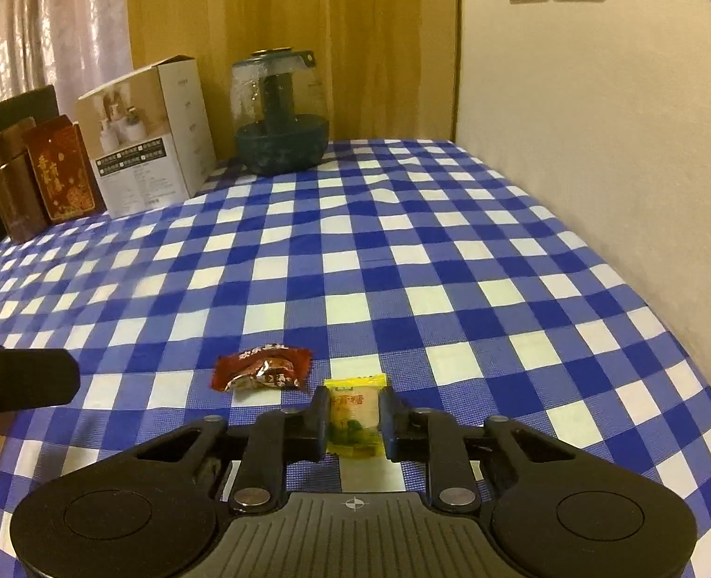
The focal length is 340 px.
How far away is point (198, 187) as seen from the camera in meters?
0.423

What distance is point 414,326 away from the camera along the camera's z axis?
0.698ft

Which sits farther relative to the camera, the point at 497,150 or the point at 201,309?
the point at 497,150

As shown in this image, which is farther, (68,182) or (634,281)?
(68,182)

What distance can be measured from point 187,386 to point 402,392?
0.123 metres

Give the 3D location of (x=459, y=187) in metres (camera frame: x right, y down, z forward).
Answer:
(0.120, -0.119, 0.385)

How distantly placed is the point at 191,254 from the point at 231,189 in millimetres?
145

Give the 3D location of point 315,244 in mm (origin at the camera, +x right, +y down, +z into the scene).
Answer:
(-34, -38, 293)

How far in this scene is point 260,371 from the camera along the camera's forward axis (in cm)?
17.6

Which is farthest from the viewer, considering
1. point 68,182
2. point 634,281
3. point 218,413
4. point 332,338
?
point 68,182

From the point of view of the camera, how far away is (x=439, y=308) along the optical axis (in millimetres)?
225

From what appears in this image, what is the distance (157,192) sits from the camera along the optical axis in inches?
15.06

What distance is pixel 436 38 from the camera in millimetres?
442

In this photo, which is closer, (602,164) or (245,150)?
(602,164)

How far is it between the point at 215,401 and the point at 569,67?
418 millimetres

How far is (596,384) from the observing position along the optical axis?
0.165m

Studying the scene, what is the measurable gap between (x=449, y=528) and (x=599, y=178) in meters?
0.336

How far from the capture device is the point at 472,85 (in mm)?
459

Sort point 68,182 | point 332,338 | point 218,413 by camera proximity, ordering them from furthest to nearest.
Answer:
point 68,182 → point 332,338 → point 218,413

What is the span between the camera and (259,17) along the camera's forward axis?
1.258ft

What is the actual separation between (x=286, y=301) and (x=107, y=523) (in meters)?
0.201

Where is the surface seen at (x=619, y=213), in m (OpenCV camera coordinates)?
(0.235, -0.072, 0.242)

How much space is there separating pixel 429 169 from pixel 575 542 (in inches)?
17.73
